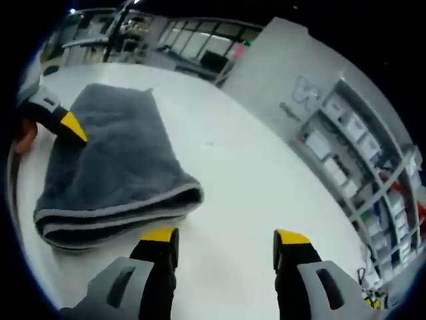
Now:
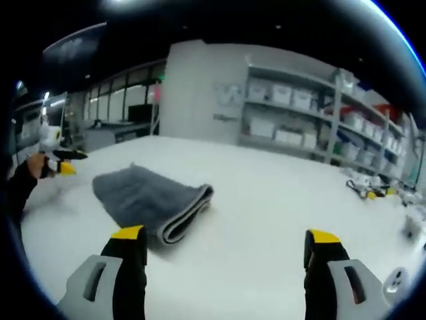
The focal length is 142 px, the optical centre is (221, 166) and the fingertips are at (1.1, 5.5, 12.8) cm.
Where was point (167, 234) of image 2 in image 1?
[50, 228]
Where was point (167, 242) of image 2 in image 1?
[45, 239]
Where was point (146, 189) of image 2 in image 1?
[121, 125]
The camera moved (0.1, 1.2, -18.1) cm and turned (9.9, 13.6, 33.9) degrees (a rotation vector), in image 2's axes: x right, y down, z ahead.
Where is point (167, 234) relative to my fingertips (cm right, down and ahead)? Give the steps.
Same point in image 1: (50, 228)
Lens distortion: too large to triangulate
Depth by eye ≈ 18.0 cm
Right of the camera ≈ -7.8 cm
Down from the camera ≈ 9.9 cm
From the fingertips = (right, down, depth) − fingertips = (-7.8, 9.9, 18.0) − (1.1, 5.5, 12.8) = (-8.9, 4.4, 5.2) cm
Between the fingers? no
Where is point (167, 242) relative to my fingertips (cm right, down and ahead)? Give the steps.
Same point in image 1: (45, 239)
Lens distortion: too large to triangulate
Depth by eye ≈ 17.8 cm
Right of the camera ≈ -8.0 cm
Down from the camera ≈ 11.2 cm
From the fingertips = (right, down, depth) − fingertips = (-8.0, 11.2, 17.8) − (1.1, 5.5, 12.8) = (-9.1, 5.7, 5.0) cm
Between the fingers? no
